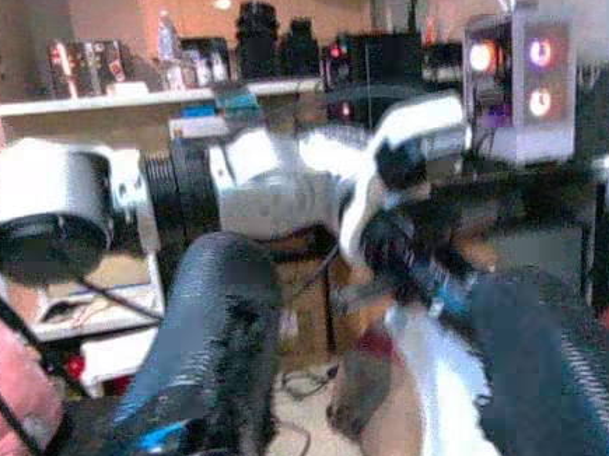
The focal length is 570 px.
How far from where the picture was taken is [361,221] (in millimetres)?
352

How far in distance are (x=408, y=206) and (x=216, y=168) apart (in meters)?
0.12

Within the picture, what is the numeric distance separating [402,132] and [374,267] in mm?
84

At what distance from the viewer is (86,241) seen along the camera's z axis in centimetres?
34.0

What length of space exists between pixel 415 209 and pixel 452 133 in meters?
0.05

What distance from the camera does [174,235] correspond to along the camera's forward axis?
14.53 inches

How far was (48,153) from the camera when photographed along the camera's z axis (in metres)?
0.35

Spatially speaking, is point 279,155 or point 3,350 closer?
point 279,155

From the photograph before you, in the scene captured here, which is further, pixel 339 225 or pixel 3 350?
pixel 3 350

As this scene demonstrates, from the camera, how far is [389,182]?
0.33m

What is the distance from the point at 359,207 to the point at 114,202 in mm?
152

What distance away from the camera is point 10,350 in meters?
0.98

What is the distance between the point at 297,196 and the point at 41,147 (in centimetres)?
15.8

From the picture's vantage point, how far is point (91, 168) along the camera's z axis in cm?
35.6

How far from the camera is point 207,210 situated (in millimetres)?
366

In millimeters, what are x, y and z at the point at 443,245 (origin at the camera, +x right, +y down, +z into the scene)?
(81, 10, 324)

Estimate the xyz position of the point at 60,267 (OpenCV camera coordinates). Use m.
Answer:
(-0.143, 0.024, 0.341)

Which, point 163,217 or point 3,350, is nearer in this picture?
point 163,217

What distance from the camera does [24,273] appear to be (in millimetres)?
340

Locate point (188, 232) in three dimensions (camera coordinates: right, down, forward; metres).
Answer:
(-0.075, 0.003, 0.370)

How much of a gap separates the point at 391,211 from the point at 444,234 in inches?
1.39
